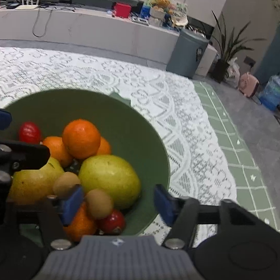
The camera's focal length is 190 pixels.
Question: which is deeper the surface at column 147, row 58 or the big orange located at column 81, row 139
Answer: The surface at column 147, row 58 is the farther one.

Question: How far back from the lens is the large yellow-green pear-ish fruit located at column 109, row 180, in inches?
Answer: That's 7.4 in.

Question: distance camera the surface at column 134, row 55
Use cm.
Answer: Roughly 162.7 cm.

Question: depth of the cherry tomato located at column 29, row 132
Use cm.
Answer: Its depth is about 20.4 cm.

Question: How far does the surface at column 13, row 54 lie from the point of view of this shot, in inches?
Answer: That's 16.4 in.

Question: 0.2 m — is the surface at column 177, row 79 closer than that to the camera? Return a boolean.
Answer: false

